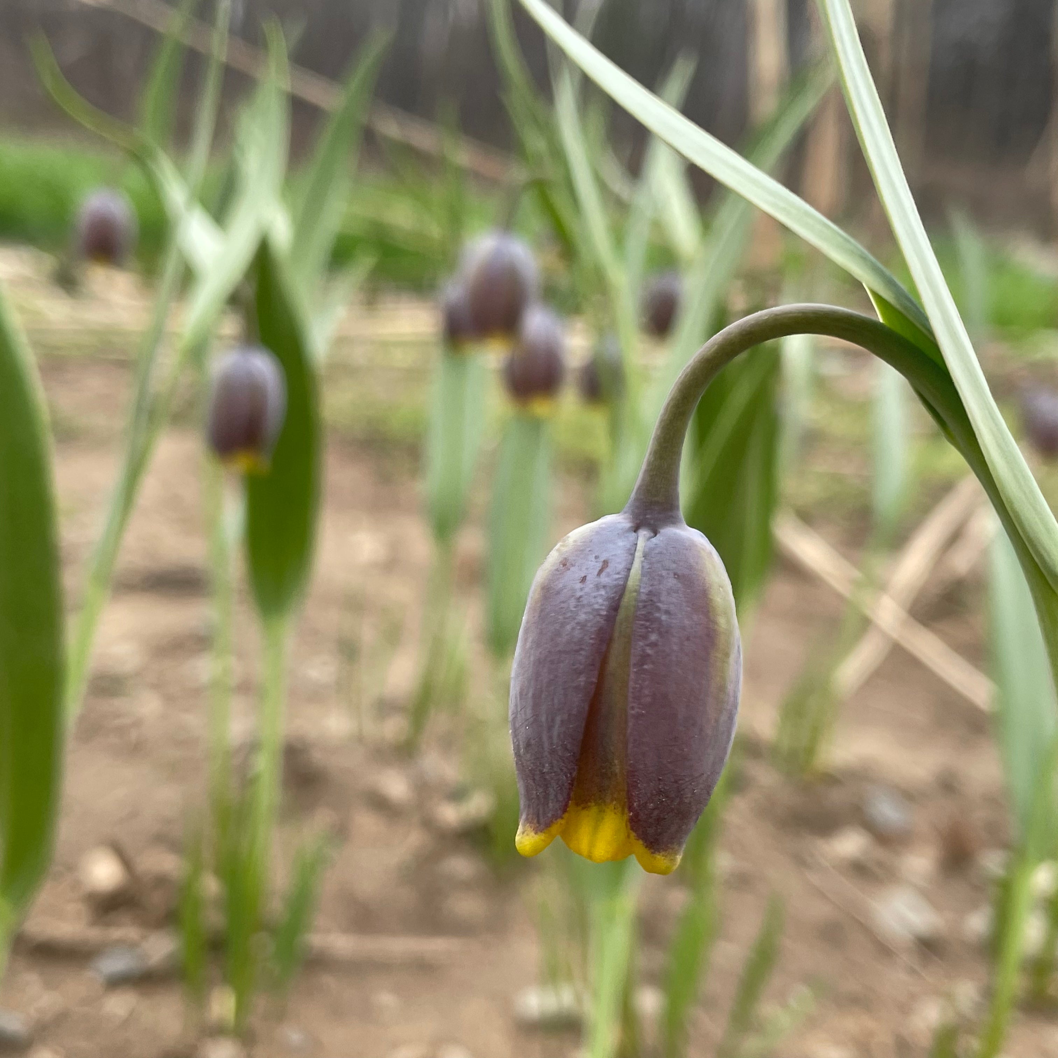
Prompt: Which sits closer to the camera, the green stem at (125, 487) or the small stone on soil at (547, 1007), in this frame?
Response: green stem

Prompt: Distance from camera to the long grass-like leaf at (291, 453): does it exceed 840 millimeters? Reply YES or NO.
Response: NO

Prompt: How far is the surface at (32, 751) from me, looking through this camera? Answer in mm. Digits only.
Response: 307

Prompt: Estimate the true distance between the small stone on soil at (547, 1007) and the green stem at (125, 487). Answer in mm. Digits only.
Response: 182

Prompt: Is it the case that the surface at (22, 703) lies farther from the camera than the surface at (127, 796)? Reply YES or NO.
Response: NO

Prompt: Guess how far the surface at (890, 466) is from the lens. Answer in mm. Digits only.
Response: 521

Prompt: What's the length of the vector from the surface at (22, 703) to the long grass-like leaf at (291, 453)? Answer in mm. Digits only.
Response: 102

